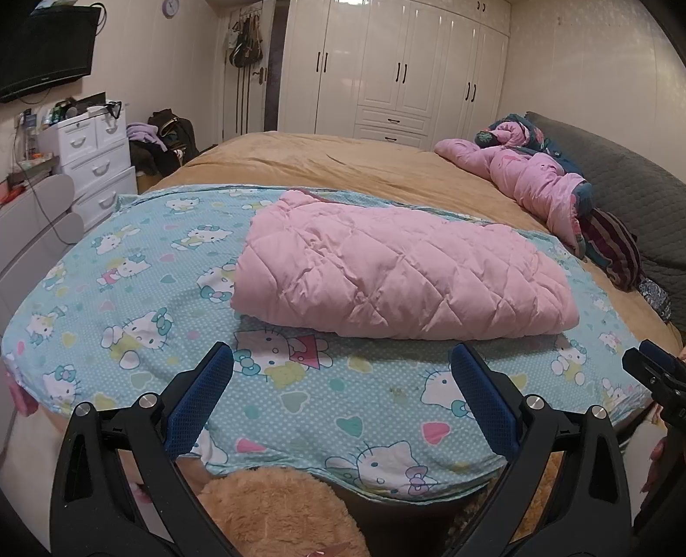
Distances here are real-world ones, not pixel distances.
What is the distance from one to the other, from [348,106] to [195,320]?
2693 mm

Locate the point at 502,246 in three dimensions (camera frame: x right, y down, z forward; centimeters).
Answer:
(27.9, -5.5, 40.5)

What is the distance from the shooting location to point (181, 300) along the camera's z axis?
1.091 ft

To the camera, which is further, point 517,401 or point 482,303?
point 482,303

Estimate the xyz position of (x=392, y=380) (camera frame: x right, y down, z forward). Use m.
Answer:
(0.059, 0.123, 0.302)

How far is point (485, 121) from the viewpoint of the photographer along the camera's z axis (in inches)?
92.11

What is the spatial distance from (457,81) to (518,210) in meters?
2.134

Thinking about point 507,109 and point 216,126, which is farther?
point 216,126

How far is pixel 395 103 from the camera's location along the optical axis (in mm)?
2292

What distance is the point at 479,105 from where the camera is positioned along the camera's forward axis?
2.226 m

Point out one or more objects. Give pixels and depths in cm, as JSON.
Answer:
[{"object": "cartoon bedsheet", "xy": [122, 299], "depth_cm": 31.9}]

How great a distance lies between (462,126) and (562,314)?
112.84 inches

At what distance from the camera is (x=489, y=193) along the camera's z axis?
1102 mm

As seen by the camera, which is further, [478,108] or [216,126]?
[216,126]

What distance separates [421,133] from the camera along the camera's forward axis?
2485 millimetres

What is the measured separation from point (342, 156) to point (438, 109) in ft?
6.302

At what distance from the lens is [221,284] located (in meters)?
0.387

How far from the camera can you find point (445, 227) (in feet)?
1.435
